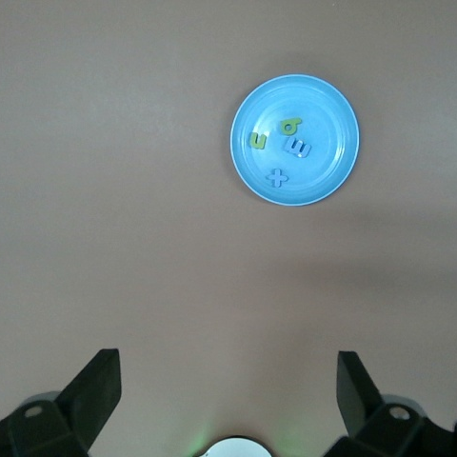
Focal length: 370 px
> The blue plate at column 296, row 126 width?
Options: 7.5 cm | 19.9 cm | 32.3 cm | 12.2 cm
19.9 cm
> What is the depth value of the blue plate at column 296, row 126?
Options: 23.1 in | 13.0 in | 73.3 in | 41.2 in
23.1 in
